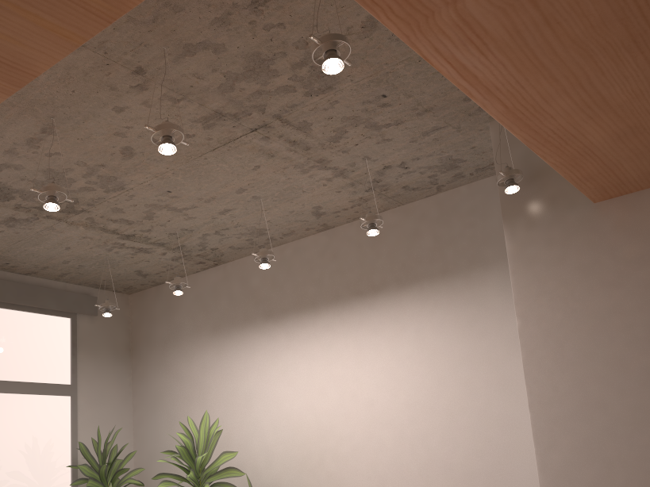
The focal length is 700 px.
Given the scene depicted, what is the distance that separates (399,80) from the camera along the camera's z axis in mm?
3441

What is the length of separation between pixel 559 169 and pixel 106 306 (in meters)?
3.64

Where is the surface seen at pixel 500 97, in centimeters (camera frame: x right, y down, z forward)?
(58, -48, 243)

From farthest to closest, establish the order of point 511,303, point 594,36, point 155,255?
point 155,255 → point 511,303 → point 594,36

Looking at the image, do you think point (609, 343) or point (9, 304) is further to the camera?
point (9, 304)

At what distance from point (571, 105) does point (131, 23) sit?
5.54 ft

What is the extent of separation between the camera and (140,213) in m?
4.72

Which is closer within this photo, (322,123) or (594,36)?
(594,36)

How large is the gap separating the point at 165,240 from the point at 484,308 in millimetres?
2393

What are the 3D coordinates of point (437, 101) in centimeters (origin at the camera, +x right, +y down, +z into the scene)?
(56, -70, 367)

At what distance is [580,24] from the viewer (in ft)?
6.83

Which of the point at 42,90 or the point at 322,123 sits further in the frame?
the point at 322,123

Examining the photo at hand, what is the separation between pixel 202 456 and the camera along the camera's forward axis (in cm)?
473

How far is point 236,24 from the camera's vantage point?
292 cm

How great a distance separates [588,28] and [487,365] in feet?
8.73

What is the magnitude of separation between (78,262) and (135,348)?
121 centimetres

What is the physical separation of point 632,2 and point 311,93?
1.71 metres

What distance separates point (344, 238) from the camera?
525 centimetres

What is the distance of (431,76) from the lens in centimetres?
344

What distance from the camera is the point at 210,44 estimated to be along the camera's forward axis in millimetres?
3026

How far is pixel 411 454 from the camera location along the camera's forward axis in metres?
4.53

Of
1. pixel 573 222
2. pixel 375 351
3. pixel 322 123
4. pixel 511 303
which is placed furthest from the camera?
pixel 375 351

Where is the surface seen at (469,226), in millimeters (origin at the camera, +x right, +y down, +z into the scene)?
(938, -105, 4659)
